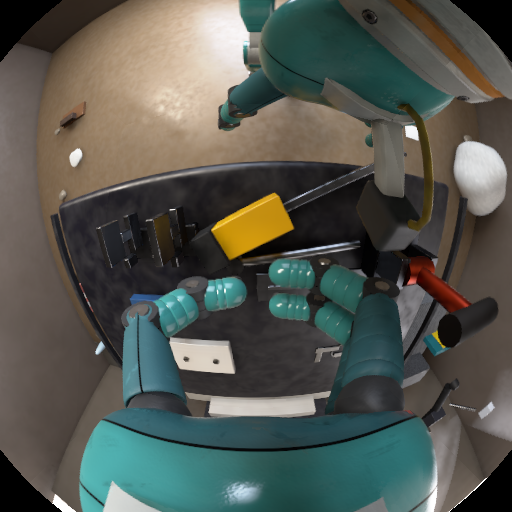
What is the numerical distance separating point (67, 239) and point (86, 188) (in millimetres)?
1158

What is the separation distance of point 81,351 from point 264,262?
2.648 m

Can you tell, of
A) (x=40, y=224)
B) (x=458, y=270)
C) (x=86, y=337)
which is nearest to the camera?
(x=40, y=224)

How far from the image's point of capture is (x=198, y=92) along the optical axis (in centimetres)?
80.2

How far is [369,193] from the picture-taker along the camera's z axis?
0.064 m

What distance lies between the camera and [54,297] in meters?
1.207

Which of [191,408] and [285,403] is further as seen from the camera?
[191,408]

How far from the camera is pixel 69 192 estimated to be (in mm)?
1002

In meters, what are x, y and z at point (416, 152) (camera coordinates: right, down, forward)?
(1.117, -0.721, 0.877)

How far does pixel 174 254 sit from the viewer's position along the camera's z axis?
0.820 ft

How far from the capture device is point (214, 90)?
80.1 cm

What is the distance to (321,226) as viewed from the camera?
309 mm

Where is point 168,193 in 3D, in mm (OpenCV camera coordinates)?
(-147, -105, 290)

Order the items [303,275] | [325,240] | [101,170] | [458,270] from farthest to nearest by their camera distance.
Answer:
1. [458,270]
2. [101,170]
3. [325,240]
4. [303,275]

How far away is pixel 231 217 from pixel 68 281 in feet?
7.403

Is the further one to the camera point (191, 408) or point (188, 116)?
point (191, 408)

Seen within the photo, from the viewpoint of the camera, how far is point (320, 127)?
2.904 ft

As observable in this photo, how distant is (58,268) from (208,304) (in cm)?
241.3

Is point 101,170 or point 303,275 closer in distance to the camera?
point 303,275

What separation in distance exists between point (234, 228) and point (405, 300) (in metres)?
0.445

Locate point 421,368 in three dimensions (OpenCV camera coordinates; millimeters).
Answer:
(1484, 1009, 1065)

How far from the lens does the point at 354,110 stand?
4.9cm

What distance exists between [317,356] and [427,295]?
1.315 metres
